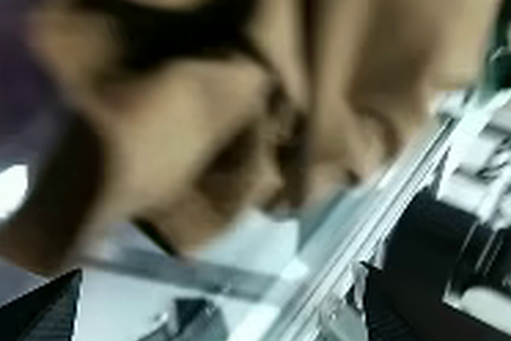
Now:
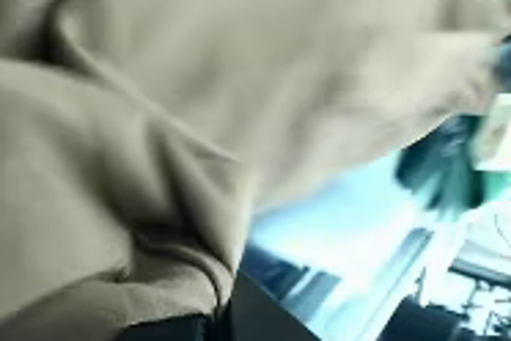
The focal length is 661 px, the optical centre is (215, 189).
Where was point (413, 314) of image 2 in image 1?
[427, 210]
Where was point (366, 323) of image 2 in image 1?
[378, 219]
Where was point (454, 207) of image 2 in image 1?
[481, 92]
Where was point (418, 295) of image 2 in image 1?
[435, 184]
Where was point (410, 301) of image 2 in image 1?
[425, 194]
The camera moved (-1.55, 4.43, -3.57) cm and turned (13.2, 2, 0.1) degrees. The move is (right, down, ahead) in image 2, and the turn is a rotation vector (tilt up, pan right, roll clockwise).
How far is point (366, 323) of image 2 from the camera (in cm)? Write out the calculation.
In image 1: (378, 219)
Lens distortion: small
Without the rotation = (378, 219) rotated by (-13.2, -2, -0.1) degrees = (360, 375)
Parallax in y = 375 - 323 = 52 px
Pixels from centre = 375 - 189 = 186 px
Depth = (focal length * move down - pixels from centre * move ahead) / parallax = (661 * 4.43 - 186 * (-3.57)) / 52 = (2928.23 - (-664.02)) / 52 = 3592.25 / 52 = 69.1 cm
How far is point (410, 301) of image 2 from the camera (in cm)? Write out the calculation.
In image 1: (425, 194)
Lens distortion: small
Without the rotation = (425, 194) rotated by (-13.2, -2, -0.1) degrees = (406, 348)
Parallax in y = 348 - 301 = 47 px
Pixels from centre = 348 - 189 = 159 px
Depth = (focal length * move down - pixels from centre * move ahead) / parallax = (661 * 4.43 - 159 * (-3.57)) / 47 = (2928.23 - (-567.63)) / 47 = 3495.86 / 47 = 74.4 cm
